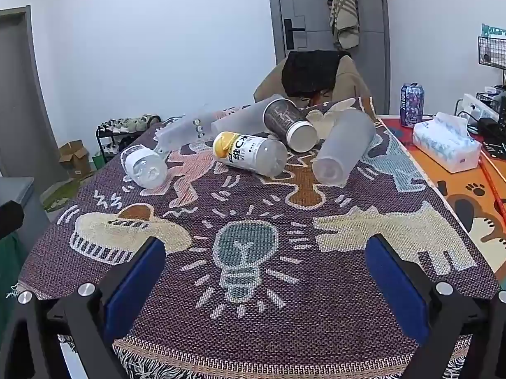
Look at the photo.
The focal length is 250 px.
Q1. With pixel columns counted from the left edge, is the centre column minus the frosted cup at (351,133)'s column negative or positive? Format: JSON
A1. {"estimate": "negative"}

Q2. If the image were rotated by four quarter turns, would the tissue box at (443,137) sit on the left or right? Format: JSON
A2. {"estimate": "right"}

